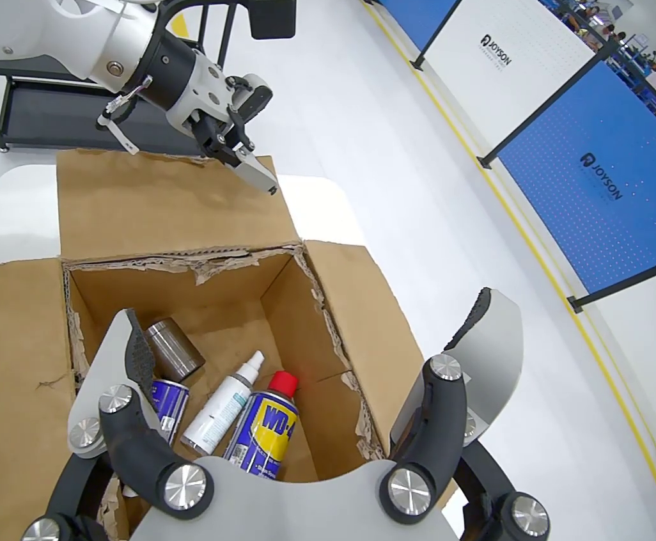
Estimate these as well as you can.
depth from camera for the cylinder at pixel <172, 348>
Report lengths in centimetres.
Depth: 33.5 cm.
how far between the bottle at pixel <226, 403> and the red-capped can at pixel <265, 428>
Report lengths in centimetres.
That's roughly 5.6 cm.
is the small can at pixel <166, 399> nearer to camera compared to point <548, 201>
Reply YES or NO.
YES
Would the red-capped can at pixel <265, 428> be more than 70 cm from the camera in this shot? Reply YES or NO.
NO
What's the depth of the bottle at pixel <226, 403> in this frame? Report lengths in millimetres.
Looks like 342 mm.
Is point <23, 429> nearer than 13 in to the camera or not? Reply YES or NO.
YES
